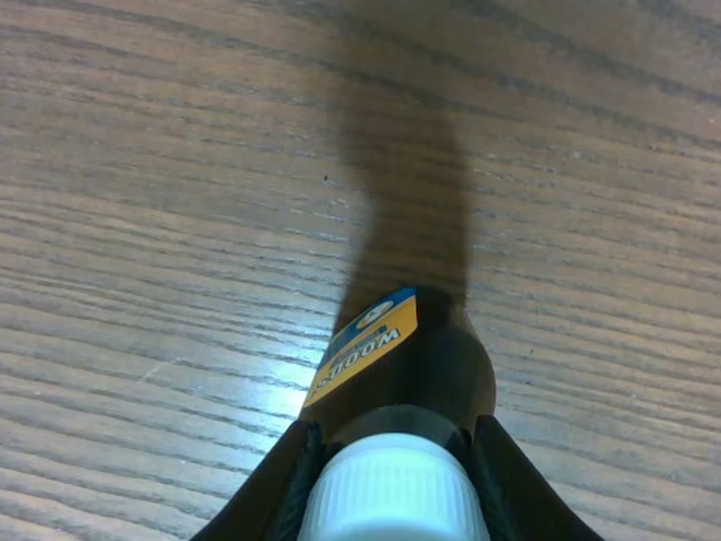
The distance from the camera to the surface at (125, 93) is one hundred sixty-five millimetres.
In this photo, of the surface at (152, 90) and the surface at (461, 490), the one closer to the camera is the surface at (461, 490).
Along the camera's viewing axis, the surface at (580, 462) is one hundred eighty millimetres out.
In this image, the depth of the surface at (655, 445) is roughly one hundred seventy-six millimetres.
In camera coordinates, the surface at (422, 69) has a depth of one hundred fifty-six millimetres.
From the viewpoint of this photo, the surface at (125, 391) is one hundred eighty-eight millimetres away.
